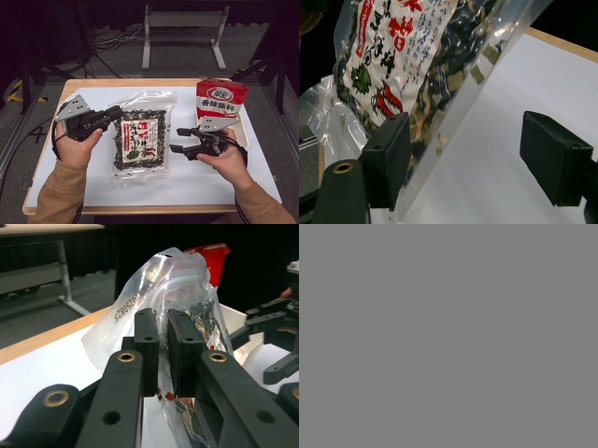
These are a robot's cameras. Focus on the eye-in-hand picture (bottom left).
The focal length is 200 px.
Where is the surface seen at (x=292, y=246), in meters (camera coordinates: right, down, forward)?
(0.563, -0.350, 0.794)

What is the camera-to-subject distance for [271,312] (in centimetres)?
27.4

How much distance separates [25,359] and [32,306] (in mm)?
1684

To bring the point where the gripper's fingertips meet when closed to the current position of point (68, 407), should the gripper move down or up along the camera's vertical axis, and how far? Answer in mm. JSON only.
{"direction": "down", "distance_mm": 24}

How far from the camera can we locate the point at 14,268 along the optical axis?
72.01 inches

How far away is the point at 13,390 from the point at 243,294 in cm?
99.7

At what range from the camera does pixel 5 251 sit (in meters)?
1.718

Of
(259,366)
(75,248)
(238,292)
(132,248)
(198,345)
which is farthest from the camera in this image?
(75,248)

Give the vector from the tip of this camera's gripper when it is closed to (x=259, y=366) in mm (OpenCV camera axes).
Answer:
(246, 74, 353)

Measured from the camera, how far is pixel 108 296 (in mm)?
2194

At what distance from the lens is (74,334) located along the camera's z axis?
492 mm

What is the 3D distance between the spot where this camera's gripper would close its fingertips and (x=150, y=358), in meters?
0.026

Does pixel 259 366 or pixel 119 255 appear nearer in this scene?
pixel 259 366

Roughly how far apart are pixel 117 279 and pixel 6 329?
0.934m

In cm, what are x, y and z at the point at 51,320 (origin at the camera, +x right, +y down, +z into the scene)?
(-82.6, -13.1, 170.3)

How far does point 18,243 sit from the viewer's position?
39.13 inches

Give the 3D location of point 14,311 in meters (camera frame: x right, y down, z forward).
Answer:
(-1.182, -0.217, 1.752)

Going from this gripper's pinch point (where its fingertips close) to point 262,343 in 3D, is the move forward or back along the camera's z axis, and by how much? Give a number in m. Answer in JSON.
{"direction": "forward", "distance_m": 0.316}

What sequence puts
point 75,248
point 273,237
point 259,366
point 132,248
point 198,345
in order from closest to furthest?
point 198,345 → point 259,366 → point 273,237 → point 132,248 → point 75,248

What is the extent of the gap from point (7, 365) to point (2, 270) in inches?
71.68

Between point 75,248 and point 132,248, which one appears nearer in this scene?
point 132,248

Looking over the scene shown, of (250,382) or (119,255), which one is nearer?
(250,382)

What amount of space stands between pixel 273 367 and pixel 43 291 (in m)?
2.325

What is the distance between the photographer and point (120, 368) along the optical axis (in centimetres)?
7.0

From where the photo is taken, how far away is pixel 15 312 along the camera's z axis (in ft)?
5.722

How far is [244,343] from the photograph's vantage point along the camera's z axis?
0.906 ft

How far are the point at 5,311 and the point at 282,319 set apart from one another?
2.060 meters
